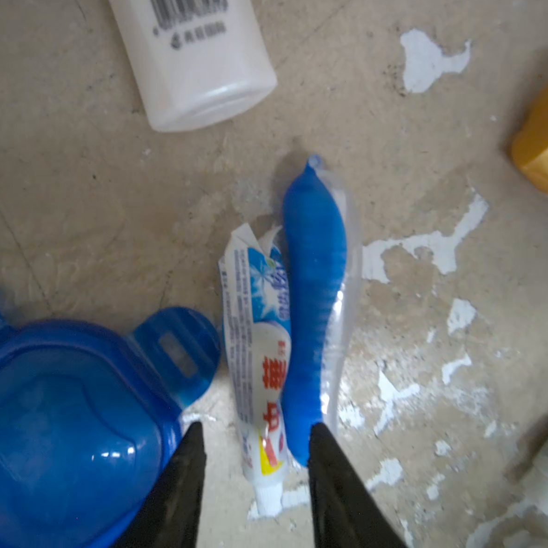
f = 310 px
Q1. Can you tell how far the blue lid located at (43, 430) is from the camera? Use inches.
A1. 4.3 in.

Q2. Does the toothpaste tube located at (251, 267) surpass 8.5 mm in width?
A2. Yes.

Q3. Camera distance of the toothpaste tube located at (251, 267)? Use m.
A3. 0.106 m.

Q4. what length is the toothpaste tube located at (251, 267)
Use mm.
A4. 101 mm.

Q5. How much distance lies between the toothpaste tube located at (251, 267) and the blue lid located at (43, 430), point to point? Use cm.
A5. 8.9 cm.

